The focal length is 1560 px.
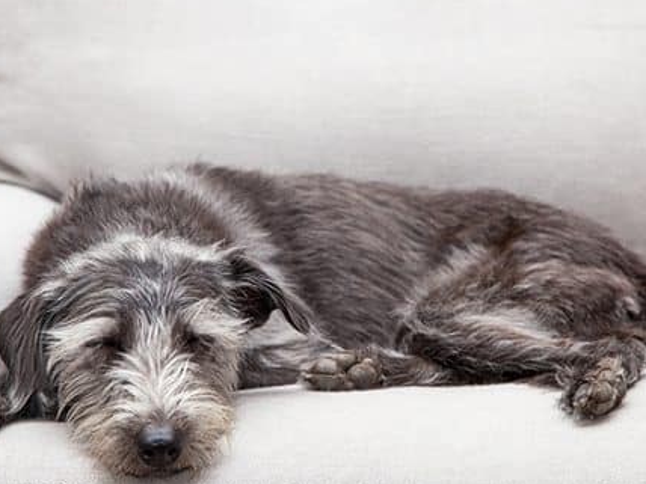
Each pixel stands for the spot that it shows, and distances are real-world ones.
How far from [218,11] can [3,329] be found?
115 centimetres

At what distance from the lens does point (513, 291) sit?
10.5 feet

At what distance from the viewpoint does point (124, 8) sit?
373cm

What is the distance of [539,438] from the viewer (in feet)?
8.16

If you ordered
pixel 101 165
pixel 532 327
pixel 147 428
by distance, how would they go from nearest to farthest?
pixel 147 428 < pixel 532 327 < pixel 101 165

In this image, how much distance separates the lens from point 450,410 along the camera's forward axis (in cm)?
262

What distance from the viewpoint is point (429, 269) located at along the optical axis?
340cm

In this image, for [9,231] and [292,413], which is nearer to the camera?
[292,413]

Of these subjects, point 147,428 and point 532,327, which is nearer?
point 147,428

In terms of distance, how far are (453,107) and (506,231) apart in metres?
0.35

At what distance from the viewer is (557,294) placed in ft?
10.4

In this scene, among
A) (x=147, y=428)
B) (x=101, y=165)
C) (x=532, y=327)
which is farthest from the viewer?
(x=101, y=165)

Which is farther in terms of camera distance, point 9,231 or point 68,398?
point 9,231

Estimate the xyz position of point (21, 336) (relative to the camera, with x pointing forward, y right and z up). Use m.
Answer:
(2.82, -0.55, -0.17)

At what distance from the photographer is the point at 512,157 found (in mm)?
3541

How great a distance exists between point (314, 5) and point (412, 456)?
151 centimetres

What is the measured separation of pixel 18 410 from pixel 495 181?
1290 millimetres

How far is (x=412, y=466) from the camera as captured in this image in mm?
2437

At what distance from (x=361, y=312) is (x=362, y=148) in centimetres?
45

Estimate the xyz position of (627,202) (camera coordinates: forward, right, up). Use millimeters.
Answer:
(3529, 689, 89)

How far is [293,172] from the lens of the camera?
3.59 metres

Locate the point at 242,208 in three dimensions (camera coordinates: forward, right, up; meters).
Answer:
(3.33, -0.17, 0.07)

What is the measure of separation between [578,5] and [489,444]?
1.42 m
